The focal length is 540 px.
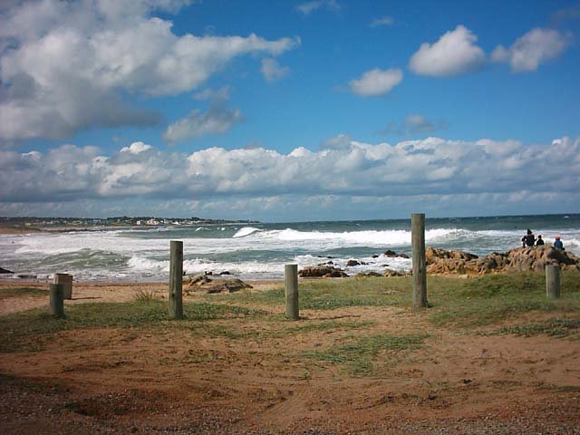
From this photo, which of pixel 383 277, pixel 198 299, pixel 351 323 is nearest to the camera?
pixel 351 323

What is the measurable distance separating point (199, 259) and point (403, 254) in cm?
1318

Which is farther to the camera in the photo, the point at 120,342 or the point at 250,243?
the point at 250,243

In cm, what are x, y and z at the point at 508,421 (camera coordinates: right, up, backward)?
(201, -188, -494)

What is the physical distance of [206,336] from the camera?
9.34 m

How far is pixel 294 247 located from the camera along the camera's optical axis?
4612cm

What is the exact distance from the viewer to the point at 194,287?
18406mm

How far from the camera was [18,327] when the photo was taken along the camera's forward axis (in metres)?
9.86

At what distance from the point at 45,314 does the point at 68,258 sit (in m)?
25.6

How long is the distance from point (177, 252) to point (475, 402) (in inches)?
267

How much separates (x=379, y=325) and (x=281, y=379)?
12.6 feet

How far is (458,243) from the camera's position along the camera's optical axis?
44500 mm

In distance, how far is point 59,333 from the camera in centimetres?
936

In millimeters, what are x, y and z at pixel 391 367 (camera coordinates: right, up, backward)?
(1348, -2001, -7168)

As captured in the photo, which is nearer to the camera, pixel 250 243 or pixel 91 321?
pixel 91 321

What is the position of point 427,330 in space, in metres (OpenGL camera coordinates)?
(2.41, -1.98, -9.45)

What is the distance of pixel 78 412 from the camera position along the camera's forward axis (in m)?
5.29

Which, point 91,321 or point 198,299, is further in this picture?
point 198,299

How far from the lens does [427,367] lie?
7098 millimetres

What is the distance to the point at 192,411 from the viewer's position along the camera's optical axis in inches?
214

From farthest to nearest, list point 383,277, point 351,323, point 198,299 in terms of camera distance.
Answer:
point 383,277 > point 198,299 > point 351,323

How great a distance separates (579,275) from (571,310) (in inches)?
165

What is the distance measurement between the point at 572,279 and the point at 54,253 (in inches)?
1417
